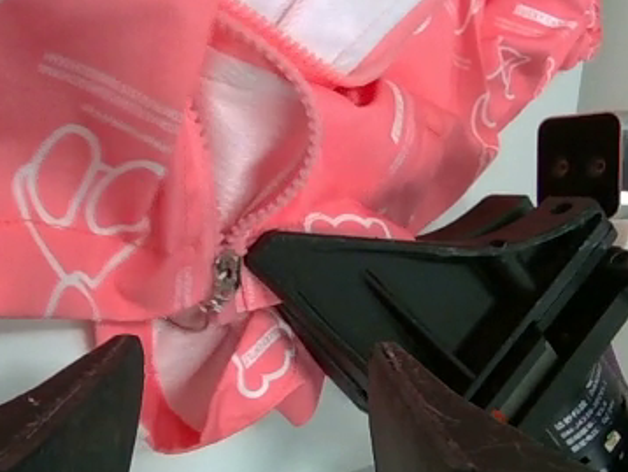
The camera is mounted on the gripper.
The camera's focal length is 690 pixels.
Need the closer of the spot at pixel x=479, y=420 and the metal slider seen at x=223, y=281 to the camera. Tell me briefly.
the spot at pixel x=479, y=420
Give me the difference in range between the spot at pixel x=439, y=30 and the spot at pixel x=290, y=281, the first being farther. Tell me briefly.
About 9.8 cm.
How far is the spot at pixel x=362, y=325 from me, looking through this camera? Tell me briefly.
21.0 cm, roughly.
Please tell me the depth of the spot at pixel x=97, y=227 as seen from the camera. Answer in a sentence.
That's 15.7 cm.
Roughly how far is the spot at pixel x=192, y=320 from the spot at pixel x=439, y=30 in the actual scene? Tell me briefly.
approx 17.3 cm
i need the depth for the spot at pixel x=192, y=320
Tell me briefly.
Somewhere near 19.6 cm.
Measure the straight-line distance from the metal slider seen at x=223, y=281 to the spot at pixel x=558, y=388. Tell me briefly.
roughly 11.5 cm
